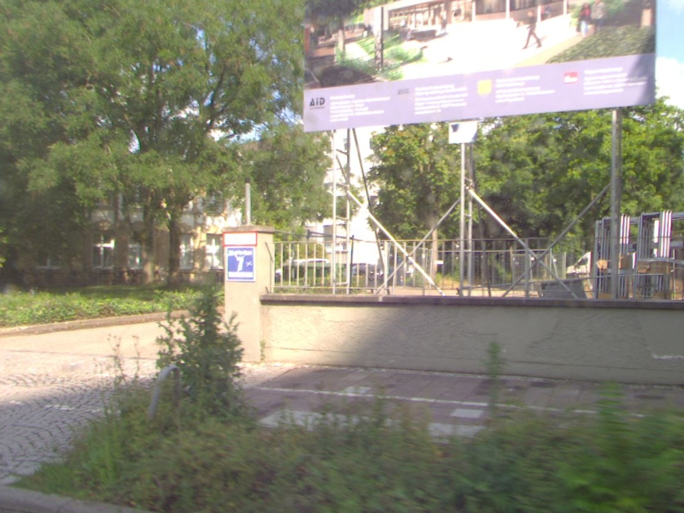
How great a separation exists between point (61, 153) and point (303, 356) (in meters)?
12.5

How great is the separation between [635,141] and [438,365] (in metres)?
26.0

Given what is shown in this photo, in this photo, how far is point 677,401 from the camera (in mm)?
6594

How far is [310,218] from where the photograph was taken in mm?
26877

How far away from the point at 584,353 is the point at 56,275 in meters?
34.9

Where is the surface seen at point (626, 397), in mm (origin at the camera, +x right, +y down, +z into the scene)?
(3253, 1546, 6876)

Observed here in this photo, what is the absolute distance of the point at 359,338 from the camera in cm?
881

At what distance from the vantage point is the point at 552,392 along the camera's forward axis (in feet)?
23.7

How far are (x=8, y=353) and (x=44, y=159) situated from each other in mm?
9602

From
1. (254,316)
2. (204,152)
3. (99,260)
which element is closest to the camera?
(254,316)

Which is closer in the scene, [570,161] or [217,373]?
[217,373]

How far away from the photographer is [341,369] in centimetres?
888

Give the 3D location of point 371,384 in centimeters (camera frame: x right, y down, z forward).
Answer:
(38, 158, 789)

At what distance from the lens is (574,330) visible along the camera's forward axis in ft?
24.8

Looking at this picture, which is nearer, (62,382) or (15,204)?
(62,382)

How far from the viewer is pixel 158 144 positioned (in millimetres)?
20989

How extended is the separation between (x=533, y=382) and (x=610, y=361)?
0.96 metres

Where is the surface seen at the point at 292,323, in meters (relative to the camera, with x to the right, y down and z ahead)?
(-0.73, 0.96, 9.26)

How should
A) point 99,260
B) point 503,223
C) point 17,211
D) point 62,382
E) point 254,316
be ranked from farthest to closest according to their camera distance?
point 503,223 > point 99,260 > point 17,211 > point 254,316 > point 62,382

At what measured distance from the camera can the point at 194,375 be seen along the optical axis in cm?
585

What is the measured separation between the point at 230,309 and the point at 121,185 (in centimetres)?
1106

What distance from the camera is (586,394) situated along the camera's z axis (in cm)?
708

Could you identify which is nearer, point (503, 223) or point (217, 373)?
point (217, 373)
